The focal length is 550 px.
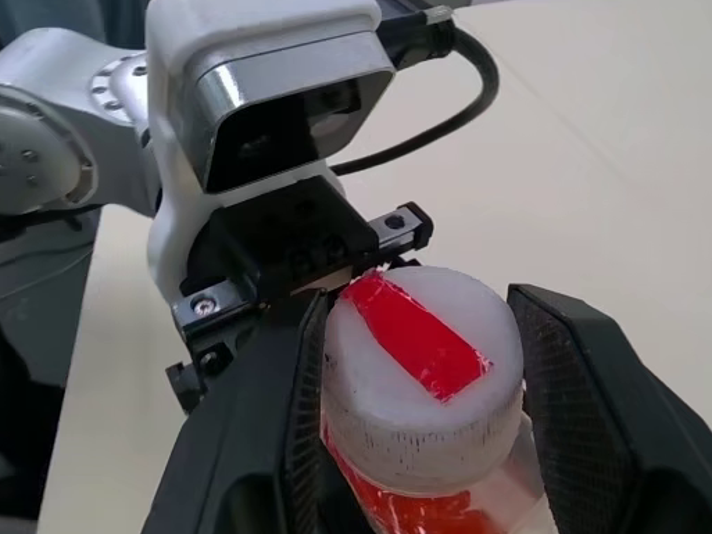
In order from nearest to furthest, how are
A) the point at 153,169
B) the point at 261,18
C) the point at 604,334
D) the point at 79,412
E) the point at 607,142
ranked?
the point at 604,334 < the point at 261,18 < the point at 153,169 < the point at 79,412 < the point at 607,142

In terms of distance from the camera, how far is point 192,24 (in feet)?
0.308

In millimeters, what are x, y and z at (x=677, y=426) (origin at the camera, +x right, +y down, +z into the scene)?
(37, 18, 61)

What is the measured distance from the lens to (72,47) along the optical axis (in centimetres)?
20.0

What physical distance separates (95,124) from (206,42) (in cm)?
10.6

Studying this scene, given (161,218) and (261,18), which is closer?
(261,18)

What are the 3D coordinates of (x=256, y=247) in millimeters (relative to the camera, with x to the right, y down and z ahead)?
(-25, -5, 136)

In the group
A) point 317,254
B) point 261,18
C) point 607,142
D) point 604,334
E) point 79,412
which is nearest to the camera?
point 604,334

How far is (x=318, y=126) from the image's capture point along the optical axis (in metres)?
0.124

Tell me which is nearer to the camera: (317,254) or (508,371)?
(508,371)

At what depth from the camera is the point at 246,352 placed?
76mm

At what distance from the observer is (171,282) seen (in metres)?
0.154

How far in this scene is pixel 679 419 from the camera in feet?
0.204

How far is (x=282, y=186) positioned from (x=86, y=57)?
0.106 m

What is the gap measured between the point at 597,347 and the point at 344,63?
6.8 centimetres

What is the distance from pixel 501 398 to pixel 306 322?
0.109 feet

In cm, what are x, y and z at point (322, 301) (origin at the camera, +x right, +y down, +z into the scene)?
(-0.6, 0.6, 9.3)

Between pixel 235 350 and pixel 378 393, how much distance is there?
0.053m

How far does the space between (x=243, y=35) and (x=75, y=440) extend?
24.6 cm

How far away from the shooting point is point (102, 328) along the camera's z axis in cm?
32.4

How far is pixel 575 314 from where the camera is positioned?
8.0cm

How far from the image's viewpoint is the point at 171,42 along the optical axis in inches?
3.75
